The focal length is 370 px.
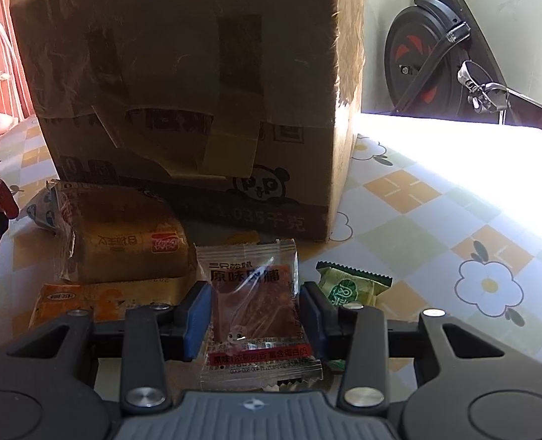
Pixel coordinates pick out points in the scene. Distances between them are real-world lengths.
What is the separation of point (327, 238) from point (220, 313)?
172 mm

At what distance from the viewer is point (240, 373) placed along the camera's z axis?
0.394 feet

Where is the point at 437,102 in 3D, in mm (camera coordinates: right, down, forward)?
(547, -376, 1086)

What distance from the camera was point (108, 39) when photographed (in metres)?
0.226

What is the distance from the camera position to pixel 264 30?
0.196 m

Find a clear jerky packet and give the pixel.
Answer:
(254, 314)

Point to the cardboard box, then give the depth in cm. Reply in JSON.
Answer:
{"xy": [197, 70], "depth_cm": 22.4}

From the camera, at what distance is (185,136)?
0.261m

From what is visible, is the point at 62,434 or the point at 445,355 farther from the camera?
the point at 445,355

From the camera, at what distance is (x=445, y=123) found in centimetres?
45.5

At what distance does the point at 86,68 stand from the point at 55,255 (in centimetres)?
16.7

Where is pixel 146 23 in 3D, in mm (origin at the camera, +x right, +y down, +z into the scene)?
(-81, -129, 210)

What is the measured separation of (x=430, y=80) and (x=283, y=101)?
106.7cm

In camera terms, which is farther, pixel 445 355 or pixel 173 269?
pixel 173 269

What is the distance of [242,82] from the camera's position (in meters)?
0.222

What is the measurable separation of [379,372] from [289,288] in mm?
68

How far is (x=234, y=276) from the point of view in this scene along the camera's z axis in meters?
0.133

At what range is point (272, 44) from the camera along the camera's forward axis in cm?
20.1

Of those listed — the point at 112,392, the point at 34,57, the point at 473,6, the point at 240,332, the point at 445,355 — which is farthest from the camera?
the point at 473,6
